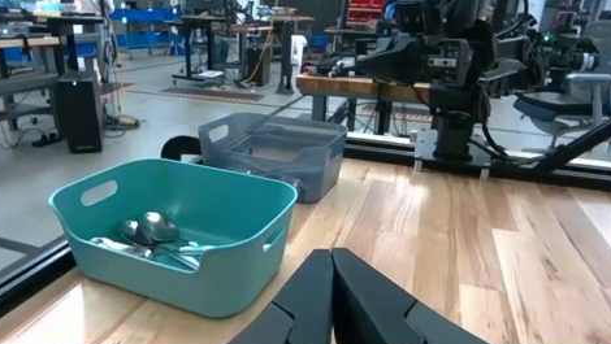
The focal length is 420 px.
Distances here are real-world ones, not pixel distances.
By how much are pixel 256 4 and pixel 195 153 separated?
5.011 metres

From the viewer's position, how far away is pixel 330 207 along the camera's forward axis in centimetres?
56.4

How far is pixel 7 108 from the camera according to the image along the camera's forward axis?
11.522 feet

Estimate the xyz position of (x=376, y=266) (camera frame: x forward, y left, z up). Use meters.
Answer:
(0.433, -0.073, -0.098)

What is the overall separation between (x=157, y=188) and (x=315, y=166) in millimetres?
202

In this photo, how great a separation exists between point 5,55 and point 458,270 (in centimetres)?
428.8

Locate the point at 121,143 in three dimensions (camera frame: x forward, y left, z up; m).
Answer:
(3.459, 1.523, 0.235)

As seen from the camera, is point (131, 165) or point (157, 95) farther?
point (157, 95)

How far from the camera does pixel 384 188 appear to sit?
63.3 centimetres

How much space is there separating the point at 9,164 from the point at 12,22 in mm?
1361

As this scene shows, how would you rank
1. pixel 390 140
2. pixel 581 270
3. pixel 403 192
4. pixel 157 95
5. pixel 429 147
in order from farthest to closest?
pixel 157 95 > pixel 390 140 > pixel 429 147 > pixel 403 192 > pixel 581 270

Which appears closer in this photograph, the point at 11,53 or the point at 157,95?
the point at 11,53

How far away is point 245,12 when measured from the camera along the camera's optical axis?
203.66 inches

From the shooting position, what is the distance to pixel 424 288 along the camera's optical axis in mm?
399

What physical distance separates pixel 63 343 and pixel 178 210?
0.193 metres

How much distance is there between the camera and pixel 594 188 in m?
0.670

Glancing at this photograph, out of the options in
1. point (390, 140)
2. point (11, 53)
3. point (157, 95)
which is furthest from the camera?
point (157, 95)

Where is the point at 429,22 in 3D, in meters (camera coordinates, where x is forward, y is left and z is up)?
(0.567, -0.163, 0.196)

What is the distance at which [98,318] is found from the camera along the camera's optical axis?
1.099 ft

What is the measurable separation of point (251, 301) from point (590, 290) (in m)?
0.329

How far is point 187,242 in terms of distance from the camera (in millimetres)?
453

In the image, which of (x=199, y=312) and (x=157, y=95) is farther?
(x=157, y=95)

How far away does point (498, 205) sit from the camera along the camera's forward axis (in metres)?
0.594
